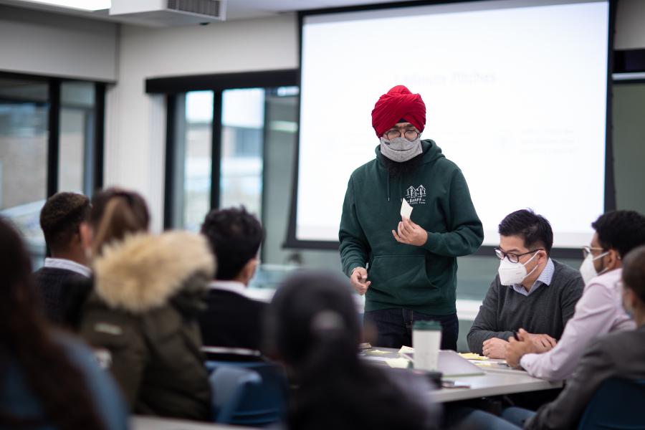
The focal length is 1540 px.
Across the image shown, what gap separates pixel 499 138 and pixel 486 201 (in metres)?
0.45

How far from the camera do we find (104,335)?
372 cm

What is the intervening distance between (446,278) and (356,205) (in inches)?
24.1

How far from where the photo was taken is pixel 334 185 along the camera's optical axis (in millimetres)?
11900

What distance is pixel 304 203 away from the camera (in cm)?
1211

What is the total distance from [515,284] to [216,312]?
7.44ft

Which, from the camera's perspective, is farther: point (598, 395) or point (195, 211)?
point (195, 211)

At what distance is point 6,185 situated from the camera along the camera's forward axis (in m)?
13.4

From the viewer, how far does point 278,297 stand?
293cm

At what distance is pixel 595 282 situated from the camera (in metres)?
4.90

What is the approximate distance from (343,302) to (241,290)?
169 centimetres

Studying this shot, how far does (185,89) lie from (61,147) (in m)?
1.35

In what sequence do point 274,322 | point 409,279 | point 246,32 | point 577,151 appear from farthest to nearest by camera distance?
point 246,32
point 577,151
point 409,279
point 274,322

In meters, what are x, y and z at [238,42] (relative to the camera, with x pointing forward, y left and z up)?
(12.99, 0.71, 1.45)

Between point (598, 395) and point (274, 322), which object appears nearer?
point (274, 322)

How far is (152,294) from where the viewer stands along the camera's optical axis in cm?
375

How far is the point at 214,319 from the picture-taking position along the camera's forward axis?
14.5 feet

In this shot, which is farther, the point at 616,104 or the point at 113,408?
the point at 616,104

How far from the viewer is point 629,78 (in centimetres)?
1169

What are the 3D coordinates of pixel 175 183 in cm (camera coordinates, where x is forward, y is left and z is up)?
(1427, 136, 29)

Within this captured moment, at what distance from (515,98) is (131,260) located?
23.7ft

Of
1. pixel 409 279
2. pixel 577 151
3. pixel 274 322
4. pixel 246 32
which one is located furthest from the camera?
pixel 246 32

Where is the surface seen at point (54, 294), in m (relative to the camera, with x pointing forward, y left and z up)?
(5.41, 0.94, -0.28)
